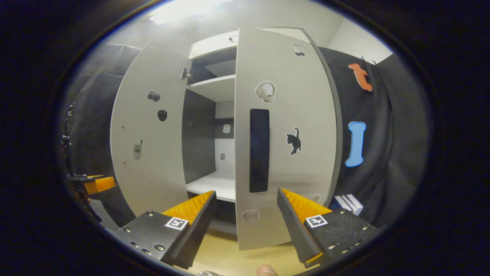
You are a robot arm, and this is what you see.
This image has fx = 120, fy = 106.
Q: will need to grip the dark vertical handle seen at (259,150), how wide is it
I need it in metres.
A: About 0.036 metres.
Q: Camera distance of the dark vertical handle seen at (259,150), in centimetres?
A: About 21.9 centimetres.
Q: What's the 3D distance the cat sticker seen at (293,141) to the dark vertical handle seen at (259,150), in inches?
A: About 2.9 inches.
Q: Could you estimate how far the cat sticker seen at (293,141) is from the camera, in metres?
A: About 0.228 metres.
